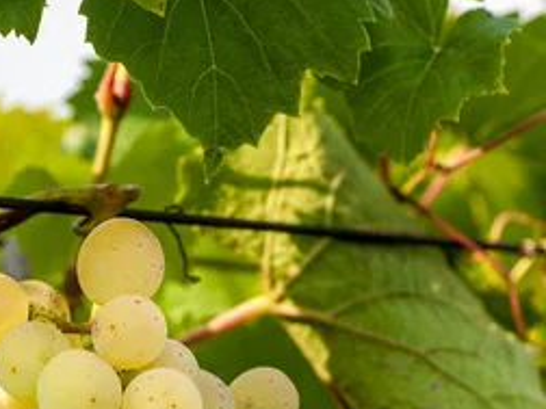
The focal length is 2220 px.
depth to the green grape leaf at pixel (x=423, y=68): 515 mm.
